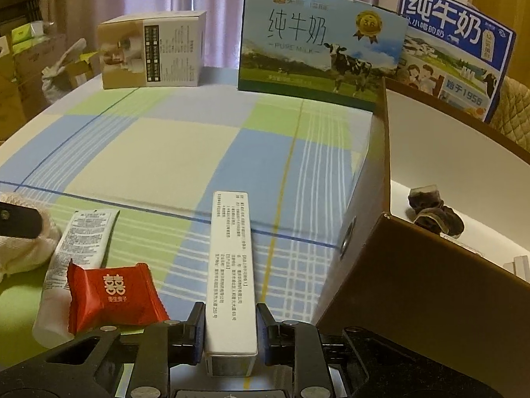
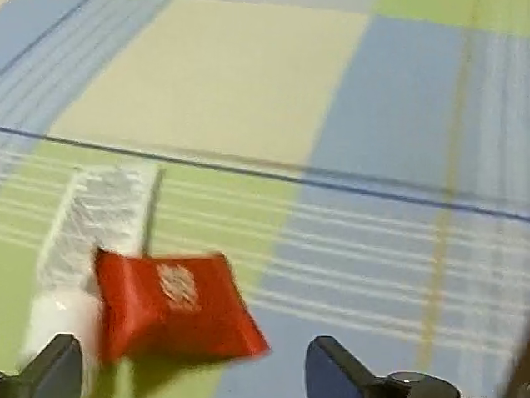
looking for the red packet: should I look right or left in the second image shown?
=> Left.
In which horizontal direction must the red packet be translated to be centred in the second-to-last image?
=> Right.
